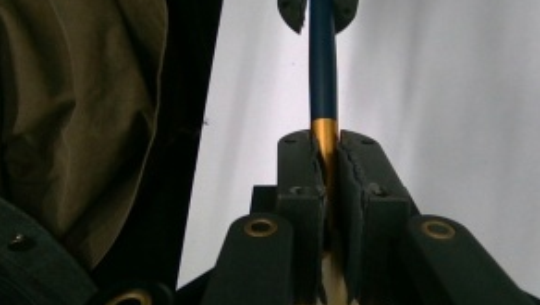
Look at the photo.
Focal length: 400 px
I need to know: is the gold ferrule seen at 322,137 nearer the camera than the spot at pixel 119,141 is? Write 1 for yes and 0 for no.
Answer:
1
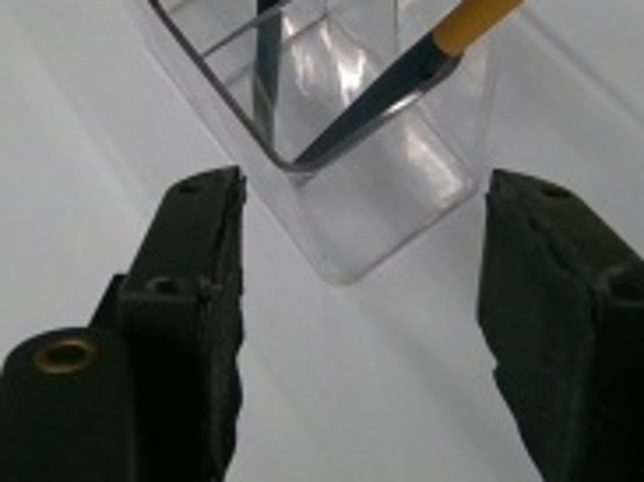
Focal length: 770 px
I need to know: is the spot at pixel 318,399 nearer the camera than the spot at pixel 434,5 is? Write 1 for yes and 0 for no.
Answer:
0
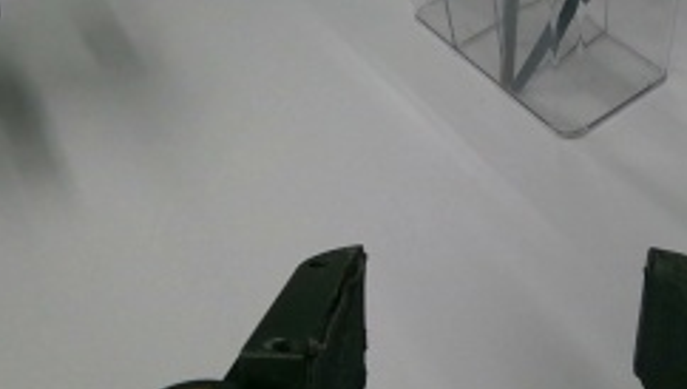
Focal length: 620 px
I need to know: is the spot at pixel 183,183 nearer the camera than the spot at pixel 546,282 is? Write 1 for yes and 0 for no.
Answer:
0
